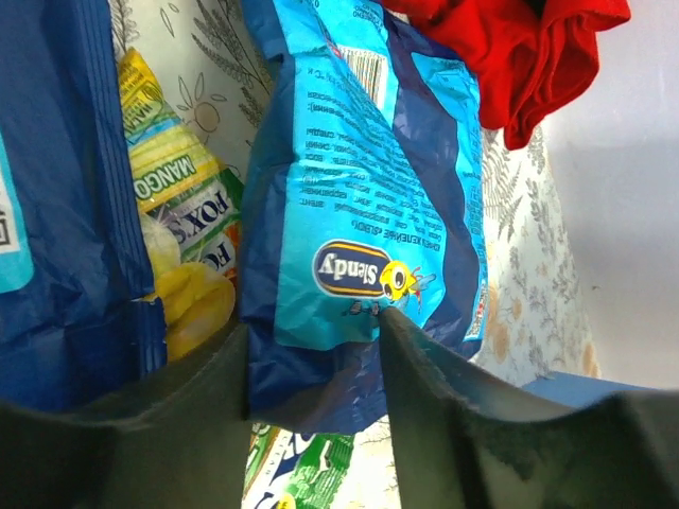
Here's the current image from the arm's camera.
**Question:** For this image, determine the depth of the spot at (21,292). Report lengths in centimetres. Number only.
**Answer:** 8.6

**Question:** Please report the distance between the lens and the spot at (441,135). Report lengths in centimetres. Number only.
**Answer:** 19.8

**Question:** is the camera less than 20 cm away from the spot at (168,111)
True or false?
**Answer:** True

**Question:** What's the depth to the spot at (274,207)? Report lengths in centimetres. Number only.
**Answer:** 11.5

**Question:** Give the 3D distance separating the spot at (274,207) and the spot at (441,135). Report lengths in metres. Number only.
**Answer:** 0.109

